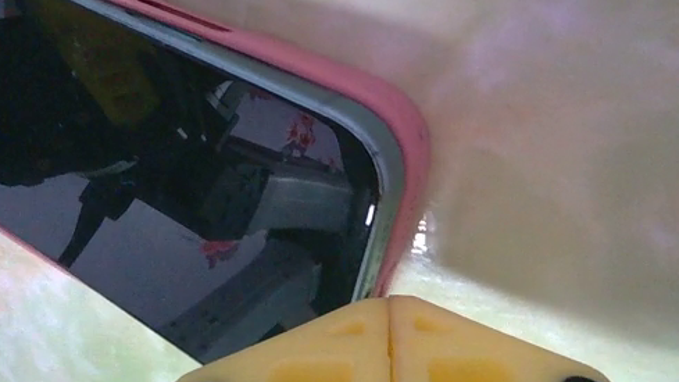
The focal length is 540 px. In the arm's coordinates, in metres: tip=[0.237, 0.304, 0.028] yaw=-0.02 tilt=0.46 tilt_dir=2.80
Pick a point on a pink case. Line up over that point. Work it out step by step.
Pink case: at (411, 153)
Going straight down, the gripper lands at: (423, 275)
Gap right in the picture ≈ 0.000 m
Gap up in the picture ≈ 0.027 m
Picture right, in the arm's axes = (cos(yaw), sin(yaw)) = (cos(-0.02), sin(-0.02)) = (1.000, -0.020)
Picture up, in the arm's axes = (-sin(yaw), cos(yaw)) = (0.020, 1.000)
Move = gap right × picture right + gap up × picture up = 0.000 × (1.000, -0.020) + 0.027 × (0.020, 1.000) = (0.001, 0.027) m
Goal = tip + move = (0.237, 0.304) + (0.001, 0.027) = (0.238, 0.331) m
Length of the move = √(0.001² + 0.027²) = 0.027 m
Already lined up (within 0.02 m)? 0.027 ≥ 0.02, so no
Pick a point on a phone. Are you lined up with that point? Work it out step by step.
Phone: at (168, 181)
Going straight down, the gripper lands at: (423, 275)
Gap right in the picture ≈ -0.049 m
Gap up in the picture ≈ 0.018 m
Picture right, in the arm's axes = (cos(yaw), sin(yaw)) = (cos(-0.02), sin(-0.02)) = (1.000, -0.020)
Picture up, in the arm's axes = (-sin(yaw), cos(yaw)) = (0.020, 1.000)
Move = gap right × picture right + gap up × picture up = -0.049 × (1.000, -0.020) + 0.018 × (0.020, 1.000) = (-0.049, 0.019) m
Goal = tip + move = (0.237, 0.304) + (-0.049, 0.019) = (0.188, 0.323) m
Length of the move = √((-0.049)² + 0.019²) = 0.053 m
Lined up (within 0.02 m)? 0.053 ≥ 0.02, so no
